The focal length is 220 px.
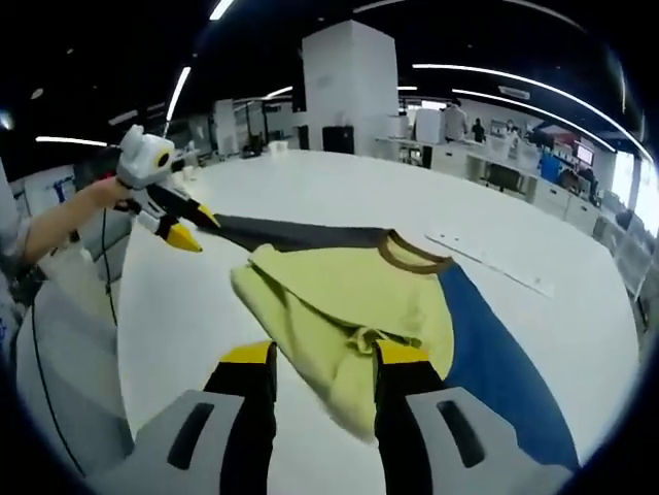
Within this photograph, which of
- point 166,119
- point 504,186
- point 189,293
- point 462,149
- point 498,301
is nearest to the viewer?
point 498,301

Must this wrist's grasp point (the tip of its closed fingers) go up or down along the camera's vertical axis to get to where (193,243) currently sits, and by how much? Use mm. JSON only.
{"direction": "up", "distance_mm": 61}

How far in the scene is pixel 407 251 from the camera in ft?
1.183

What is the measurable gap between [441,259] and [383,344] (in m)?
0.281

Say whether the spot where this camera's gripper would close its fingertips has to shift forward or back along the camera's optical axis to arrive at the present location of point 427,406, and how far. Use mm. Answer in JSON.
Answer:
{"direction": "back", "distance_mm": 76}

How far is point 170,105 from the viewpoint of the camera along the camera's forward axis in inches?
145.85

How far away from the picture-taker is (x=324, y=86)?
8.082 feet

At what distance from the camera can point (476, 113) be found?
4066mm

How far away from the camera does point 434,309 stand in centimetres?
24.3

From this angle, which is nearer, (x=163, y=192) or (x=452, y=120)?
(x=163, y=192)

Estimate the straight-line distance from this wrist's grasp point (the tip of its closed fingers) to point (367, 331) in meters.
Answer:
0.089

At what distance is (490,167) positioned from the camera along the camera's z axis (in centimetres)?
213.1

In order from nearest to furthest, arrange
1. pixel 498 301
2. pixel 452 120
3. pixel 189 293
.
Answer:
pixel 498 301 → pixel 189 293 → pixel 452 120

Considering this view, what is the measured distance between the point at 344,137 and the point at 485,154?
1.670 meters

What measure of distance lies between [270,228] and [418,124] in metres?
2.246

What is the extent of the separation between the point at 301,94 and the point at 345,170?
118.13 inches

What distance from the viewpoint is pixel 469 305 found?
0.241 metres

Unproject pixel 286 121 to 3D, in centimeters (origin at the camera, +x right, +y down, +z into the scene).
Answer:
(-107.6, -353.7, 526.0)

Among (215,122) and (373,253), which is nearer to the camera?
(373,253)

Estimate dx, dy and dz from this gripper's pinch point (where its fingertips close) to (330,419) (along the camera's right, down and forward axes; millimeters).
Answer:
(-7, 98, 24)

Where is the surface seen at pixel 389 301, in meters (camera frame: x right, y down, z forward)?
(0.083, 0.068, 0.268)

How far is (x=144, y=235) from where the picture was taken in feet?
1.650

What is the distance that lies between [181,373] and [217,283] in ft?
0.541

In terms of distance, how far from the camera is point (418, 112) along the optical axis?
1.847 metres

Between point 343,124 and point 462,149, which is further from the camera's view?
point 343,124

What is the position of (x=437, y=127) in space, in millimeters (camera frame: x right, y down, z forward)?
(1174, -1275, 1818)

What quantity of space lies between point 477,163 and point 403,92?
4.587m
